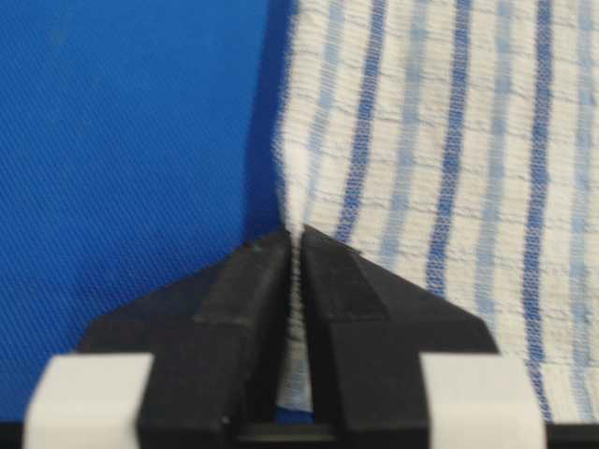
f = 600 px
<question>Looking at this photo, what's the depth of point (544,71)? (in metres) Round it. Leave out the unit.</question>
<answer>0.18</answer>
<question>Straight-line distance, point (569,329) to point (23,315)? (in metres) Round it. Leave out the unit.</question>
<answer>0.15</answer>
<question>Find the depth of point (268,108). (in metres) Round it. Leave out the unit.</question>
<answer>0.17</answer>
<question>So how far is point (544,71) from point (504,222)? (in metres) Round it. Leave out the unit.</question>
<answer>0.05</answer>
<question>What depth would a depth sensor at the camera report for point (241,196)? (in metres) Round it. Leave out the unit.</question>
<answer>0.16</answer>
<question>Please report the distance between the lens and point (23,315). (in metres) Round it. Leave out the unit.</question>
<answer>0.15</answer>
